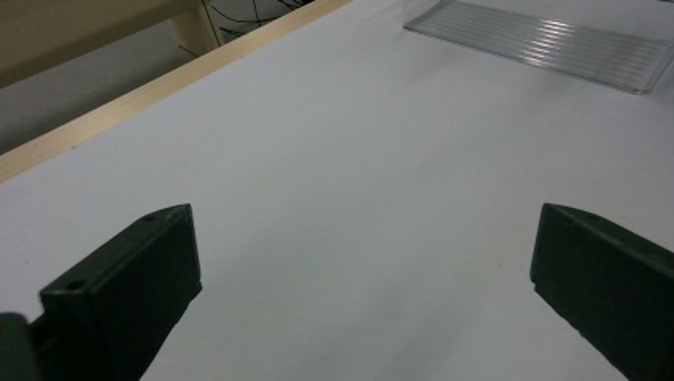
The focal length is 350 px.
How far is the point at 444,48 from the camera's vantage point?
1.287 ft

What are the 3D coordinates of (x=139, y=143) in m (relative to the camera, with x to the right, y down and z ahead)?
(-0.189, -0.045, 0.327)

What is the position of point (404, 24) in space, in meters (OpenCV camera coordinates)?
(0.085, -0.212, 0.437)

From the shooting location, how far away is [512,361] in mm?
171

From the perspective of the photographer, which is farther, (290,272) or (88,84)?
(88,84)

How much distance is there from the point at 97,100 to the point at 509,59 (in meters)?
1.941

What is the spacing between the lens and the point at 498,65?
35.8cm

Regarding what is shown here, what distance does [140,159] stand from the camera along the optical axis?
0.310m

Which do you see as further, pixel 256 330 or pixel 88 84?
pixel 88 84

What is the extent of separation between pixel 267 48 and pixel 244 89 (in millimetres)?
96

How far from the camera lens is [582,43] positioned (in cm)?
36.5

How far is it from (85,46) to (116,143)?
4.312ft

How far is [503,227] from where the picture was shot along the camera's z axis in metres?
0.225

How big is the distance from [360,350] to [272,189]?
137 millimetres

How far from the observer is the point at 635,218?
21.9 centimetres

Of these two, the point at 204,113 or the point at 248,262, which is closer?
the point at 248,262

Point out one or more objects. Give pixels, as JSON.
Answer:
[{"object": "clear tray", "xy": [549, 40]}]

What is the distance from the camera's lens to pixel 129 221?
0.260 m
